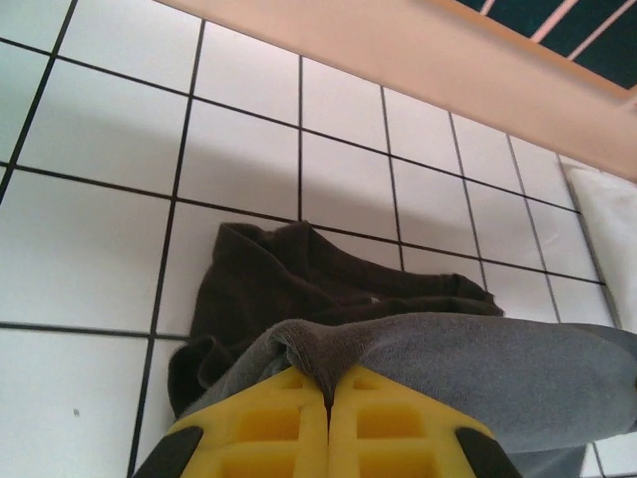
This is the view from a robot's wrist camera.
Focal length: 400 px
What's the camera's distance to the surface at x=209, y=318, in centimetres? 25.3 cm
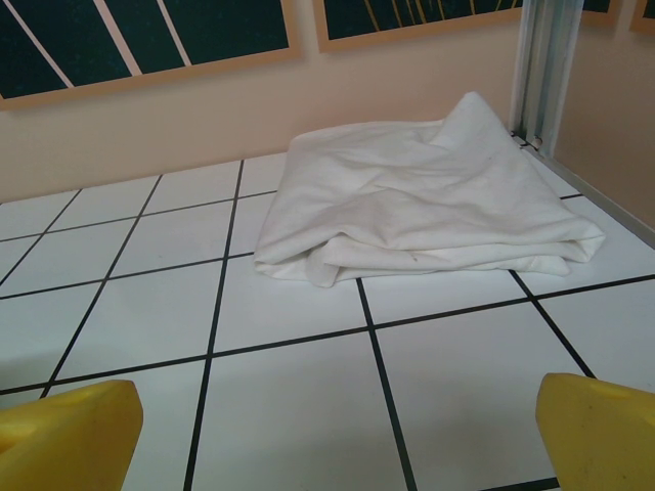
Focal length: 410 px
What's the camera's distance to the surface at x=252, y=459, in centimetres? 18.9 cm
